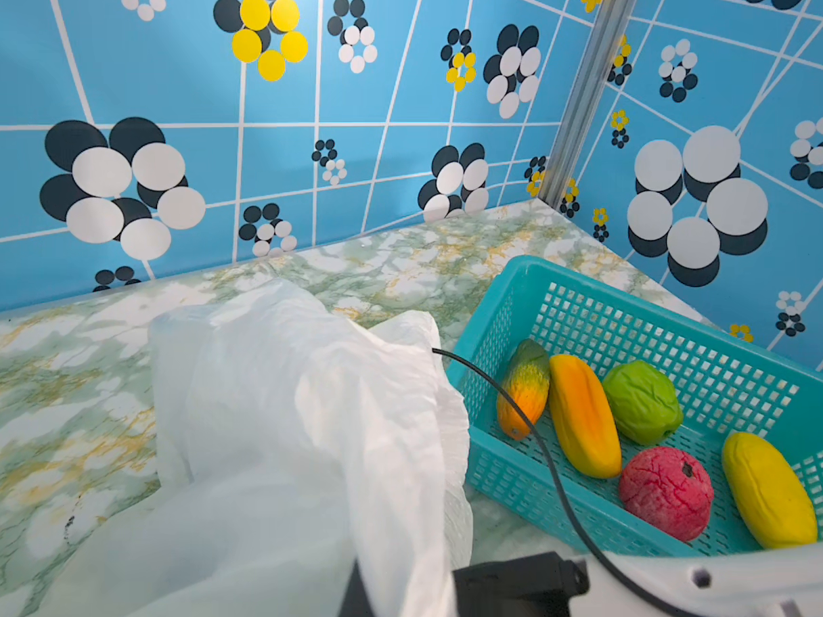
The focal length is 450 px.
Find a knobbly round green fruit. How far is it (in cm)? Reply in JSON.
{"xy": [641, 394], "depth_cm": 44.7}
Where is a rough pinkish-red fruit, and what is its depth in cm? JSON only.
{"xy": [668, 493], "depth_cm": 37.6}
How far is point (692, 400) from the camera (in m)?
0.49
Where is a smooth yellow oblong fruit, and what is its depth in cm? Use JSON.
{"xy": [577, 400], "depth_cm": 45.1}
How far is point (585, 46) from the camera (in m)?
0.77
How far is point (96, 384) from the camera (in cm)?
44.1
